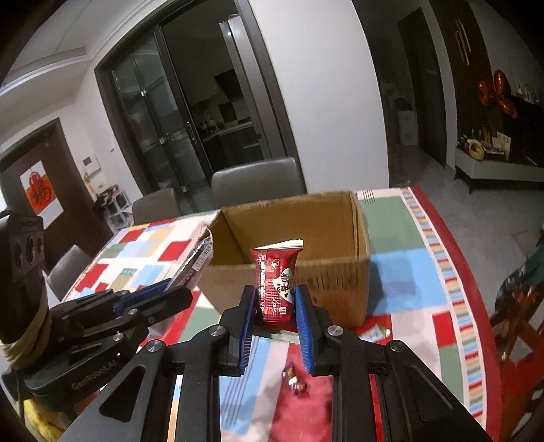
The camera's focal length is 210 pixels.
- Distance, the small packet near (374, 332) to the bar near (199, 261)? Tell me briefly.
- I get 257mm.
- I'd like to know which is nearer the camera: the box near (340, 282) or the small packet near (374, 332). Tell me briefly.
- The box is nearer.
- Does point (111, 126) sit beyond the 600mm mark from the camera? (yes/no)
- Yes.
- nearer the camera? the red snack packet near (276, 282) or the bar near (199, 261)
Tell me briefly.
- Closer: the red snack packet
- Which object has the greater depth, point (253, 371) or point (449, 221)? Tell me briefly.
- The farther one is point (449, 221).
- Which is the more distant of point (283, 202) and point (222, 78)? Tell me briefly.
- I think point (222, 78).
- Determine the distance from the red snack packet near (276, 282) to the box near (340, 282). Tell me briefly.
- 120mm
